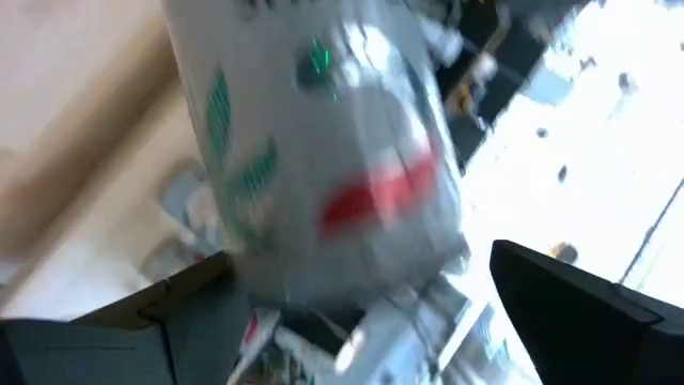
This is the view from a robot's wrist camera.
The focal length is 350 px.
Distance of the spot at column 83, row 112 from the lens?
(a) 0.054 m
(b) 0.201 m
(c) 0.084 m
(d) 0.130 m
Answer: (b) 0.201 m
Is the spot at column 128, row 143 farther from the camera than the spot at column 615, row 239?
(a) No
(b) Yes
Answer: (a) No
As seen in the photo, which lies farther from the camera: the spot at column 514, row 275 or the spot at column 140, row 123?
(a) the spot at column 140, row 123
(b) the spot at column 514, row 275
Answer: (a) the spot at column 140, row 123
